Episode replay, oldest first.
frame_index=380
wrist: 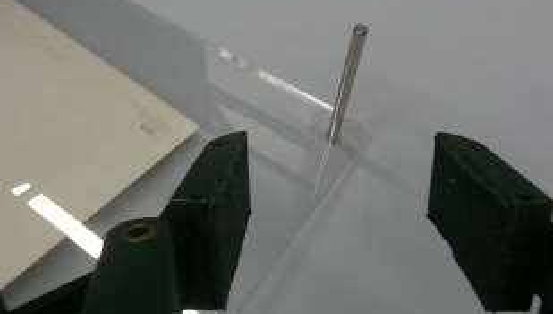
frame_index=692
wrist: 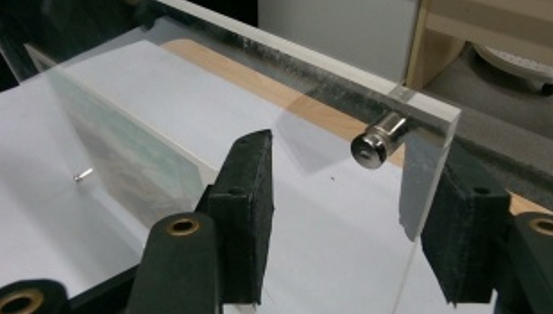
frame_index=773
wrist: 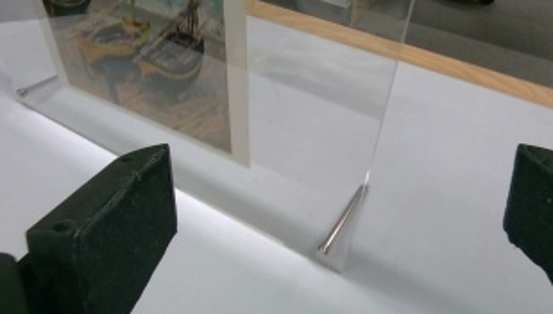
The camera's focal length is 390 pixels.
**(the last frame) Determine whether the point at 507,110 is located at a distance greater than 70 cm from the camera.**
Nope.

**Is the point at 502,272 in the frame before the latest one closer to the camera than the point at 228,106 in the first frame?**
Yep.

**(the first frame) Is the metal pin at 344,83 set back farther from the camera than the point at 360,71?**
Nope.

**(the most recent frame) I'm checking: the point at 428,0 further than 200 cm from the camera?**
Nope.

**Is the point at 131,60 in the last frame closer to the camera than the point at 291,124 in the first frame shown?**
Nope.

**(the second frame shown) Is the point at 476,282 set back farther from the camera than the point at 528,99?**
Nope.

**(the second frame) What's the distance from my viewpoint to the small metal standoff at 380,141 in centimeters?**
7.5

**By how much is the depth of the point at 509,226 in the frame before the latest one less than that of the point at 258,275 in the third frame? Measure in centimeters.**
17.9

